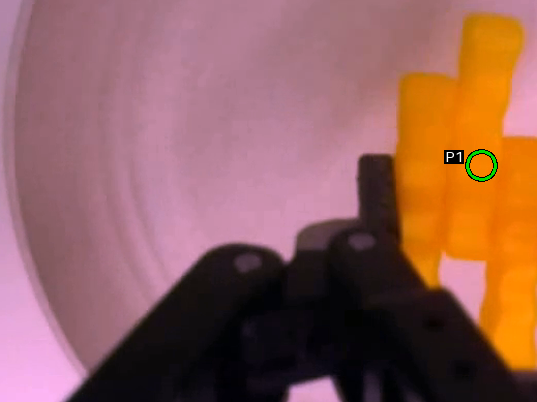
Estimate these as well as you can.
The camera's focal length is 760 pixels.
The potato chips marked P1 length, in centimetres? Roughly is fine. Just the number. 5
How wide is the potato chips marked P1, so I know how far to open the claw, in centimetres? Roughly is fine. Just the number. 1
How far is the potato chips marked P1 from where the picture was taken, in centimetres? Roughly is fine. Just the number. 16
